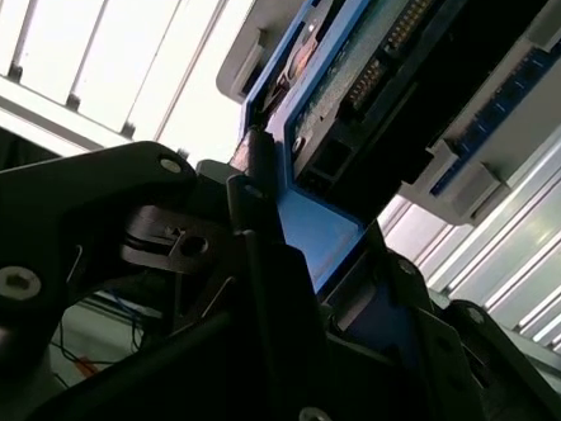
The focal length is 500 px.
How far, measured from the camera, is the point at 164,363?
0.07m

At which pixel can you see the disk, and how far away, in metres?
(395,36), 0.111 metres

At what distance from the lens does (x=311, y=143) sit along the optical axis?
5.04 inches

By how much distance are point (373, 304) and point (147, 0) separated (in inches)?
10.09

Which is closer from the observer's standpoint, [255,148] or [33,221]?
[33,221]

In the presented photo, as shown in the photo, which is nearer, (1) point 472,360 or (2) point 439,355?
(2) point 439,355

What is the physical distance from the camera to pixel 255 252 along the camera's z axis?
0.09 metres

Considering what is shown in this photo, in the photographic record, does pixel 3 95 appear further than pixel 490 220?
No

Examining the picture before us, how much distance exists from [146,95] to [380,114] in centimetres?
24.6

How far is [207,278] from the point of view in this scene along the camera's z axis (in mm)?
109

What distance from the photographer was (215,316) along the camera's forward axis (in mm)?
83

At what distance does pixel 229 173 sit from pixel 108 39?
0.23 meters

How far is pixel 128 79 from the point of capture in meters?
0.32

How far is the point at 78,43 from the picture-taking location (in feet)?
1.03

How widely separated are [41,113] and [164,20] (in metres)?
0.11

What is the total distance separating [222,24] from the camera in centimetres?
30.7

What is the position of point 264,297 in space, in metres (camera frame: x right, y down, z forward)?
(-0.003, 0.014, 0.080)

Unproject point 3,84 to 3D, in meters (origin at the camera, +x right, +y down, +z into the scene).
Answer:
(-0.183, -0.083, 0.325)
